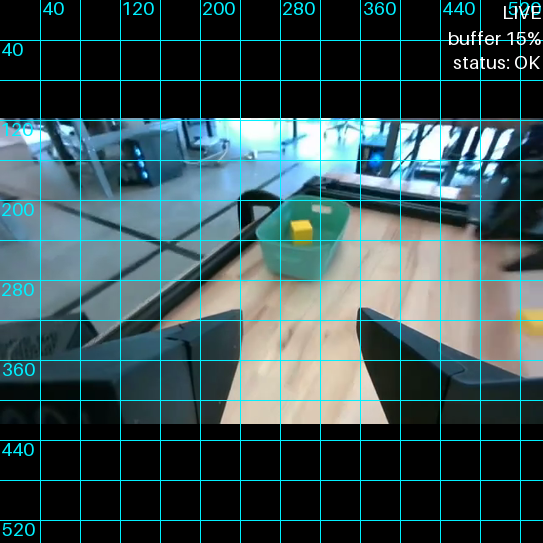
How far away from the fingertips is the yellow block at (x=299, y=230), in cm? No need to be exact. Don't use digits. thirty-three centimetres
